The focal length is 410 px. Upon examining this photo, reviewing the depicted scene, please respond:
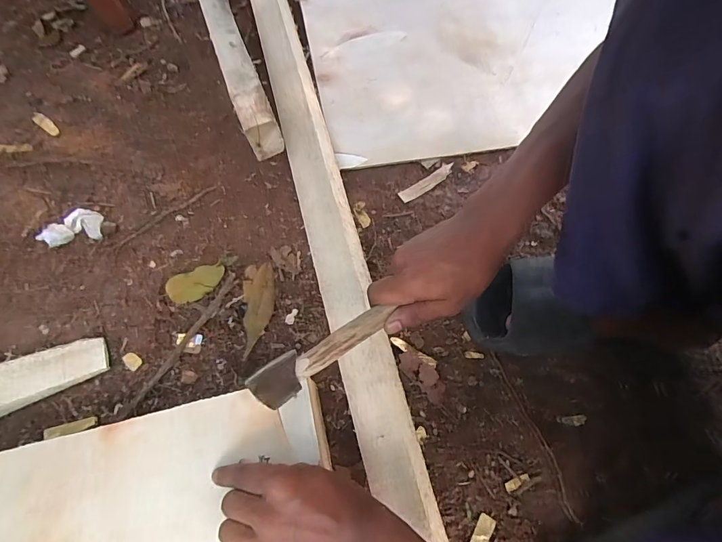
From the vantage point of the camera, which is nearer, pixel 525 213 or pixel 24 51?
pixel 525 213

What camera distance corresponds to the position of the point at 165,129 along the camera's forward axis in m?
0.64

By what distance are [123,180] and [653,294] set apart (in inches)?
26.25

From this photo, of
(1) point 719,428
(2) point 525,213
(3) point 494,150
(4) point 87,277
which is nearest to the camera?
(2) point 525,213

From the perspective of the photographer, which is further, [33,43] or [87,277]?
[33,43]

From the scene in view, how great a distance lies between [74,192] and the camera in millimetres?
593

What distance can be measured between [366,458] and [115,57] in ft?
2.51

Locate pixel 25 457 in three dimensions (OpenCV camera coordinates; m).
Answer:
(-0.307, 0.171, 0.377)

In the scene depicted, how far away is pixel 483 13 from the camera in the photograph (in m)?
0.72

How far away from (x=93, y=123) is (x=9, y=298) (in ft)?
0.99

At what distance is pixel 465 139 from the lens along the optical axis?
2.038 feet

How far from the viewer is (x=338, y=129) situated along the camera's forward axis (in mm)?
625

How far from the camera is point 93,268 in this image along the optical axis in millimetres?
535

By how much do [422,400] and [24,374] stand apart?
1.449 ft

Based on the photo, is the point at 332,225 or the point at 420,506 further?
the point at 332,225

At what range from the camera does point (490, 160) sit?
2.063 feet

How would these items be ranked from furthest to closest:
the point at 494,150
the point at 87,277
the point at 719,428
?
1. the point at 494,150
2. the point at 87,277
3. the point at 719,428

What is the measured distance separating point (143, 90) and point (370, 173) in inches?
16.36

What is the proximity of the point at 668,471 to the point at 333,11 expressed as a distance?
828 mm

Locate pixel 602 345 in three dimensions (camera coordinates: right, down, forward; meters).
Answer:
(0.270, 0.083, 0.460)

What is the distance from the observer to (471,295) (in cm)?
34.8

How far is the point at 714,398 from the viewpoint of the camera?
1.504 ft

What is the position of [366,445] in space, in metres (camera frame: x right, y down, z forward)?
(0.006, 0.176, 0.416)
